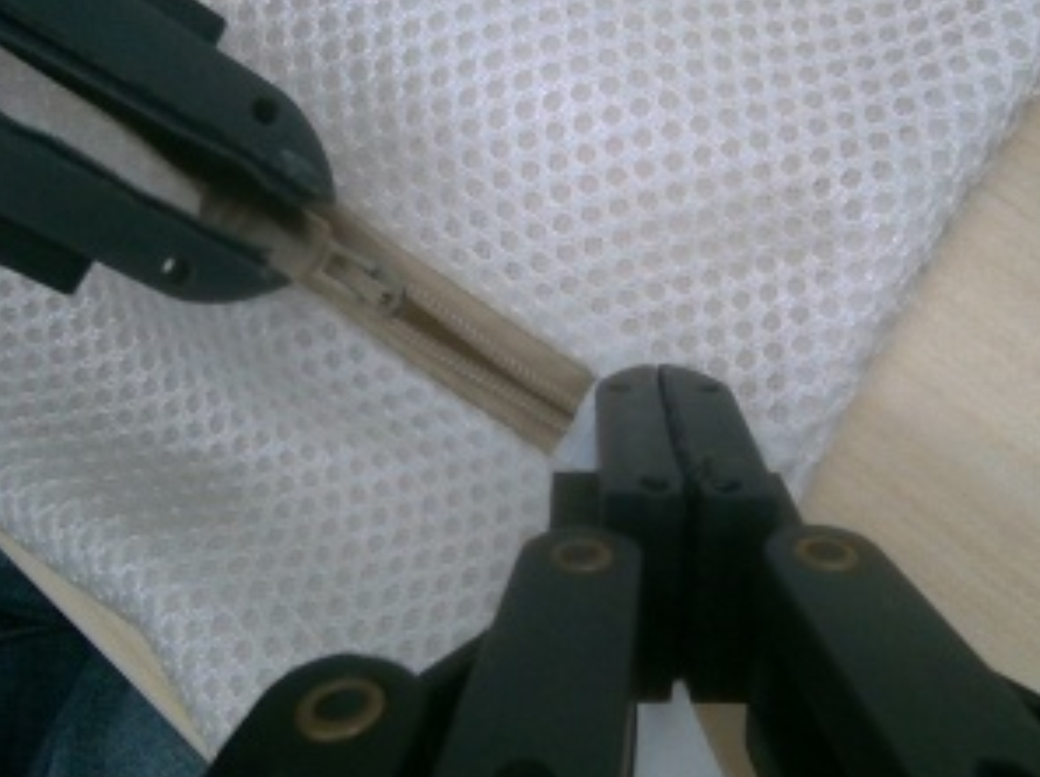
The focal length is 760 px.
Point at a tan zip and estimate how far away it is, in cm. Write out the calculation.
Pixel: (460, 341)
Opposite edges: (374, 334), (421, 264)
Size in the image = sqrt((421 - 374)^2 + (334 - 264)^2) = 84 px
Physical size: about 1.3 cm
Depth = focal length * physical size / size in the image = 760 * 1.3 / 84 = 11.8 cm
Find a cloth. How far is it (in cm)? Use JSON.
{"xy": [674, 145], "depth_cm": 11.5}
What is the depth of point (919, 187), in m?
0.11
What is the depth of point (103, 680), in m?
0.22
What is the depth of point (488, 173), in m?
0.12
